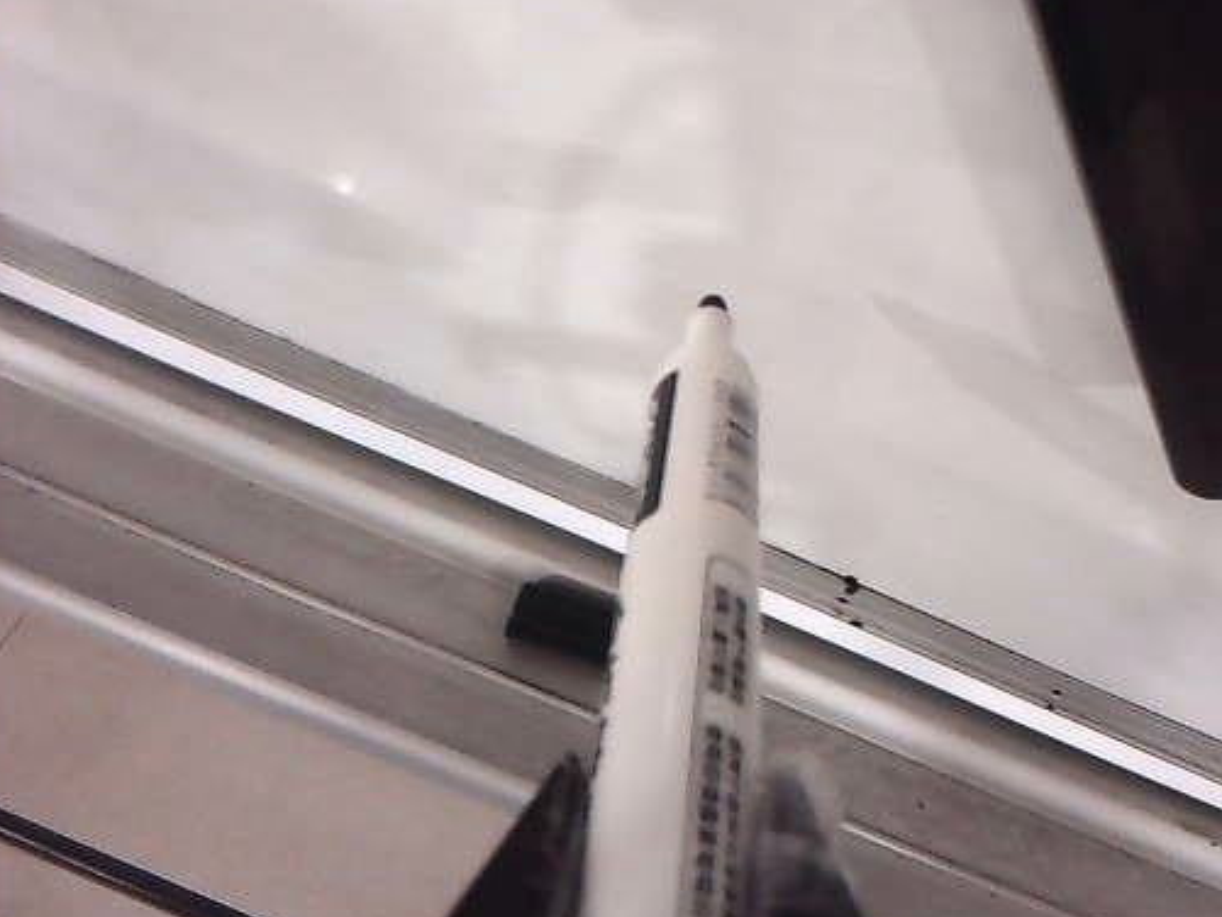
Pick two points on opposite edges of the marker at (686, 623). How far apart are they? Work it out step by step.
Physical size ≈ 1.3 cm
Opposite edges: (620, 619), (757, 629)
Size in pixels = √((757 - 620)² + (629 - 619)²) = 137 px
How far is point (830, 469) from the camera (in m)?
0.259
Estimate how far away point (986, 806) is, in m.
0.306
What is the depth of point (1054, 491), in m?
0.239
